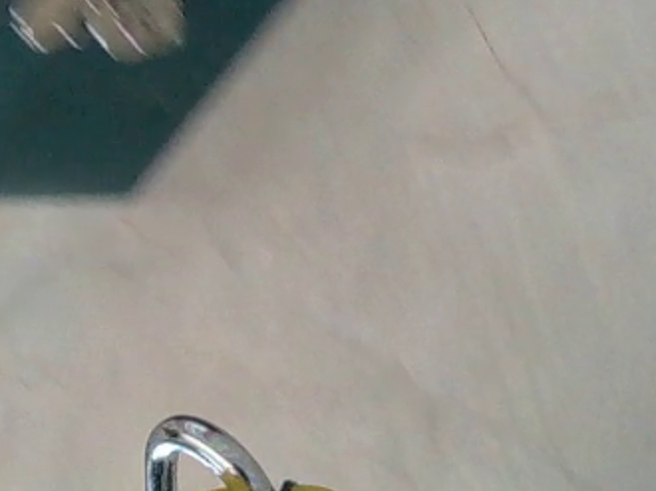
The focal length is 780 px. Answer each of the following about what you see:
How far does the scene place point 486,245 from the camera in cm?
17.0

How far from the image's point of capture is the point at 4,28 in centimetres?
16.0

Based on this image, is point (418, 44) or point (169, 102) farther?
point (169, 102)

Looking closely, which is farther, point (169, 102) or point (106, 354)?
point (106, 354)

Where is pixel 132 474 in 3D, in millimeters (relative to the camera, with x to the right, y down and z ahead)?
(-66, 77, 258)

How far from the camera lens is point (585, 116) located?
155mm

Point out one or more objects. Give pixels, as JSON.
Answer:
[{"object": "padlock", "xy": [193, 458]}]

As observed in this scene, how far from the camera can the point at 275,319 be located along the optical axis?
0.695 feet

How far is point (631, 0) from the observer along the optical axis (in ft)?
0.487

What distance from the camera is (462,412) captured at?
0.175 m

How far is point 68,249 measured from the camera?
0.280 meters

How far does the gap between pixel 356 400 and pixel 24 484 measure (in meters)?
0.184

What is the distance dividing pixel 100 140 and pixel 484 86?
0.105 meters

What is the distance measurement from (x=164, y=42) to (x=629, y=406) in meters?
0.129

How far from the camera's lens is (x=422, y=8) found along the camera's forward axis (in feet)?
0.581

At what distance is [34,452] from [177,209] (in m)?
0.135

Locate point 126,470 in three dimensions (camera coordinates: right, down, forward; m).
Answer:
(-0.069, 0.077, 0.261)
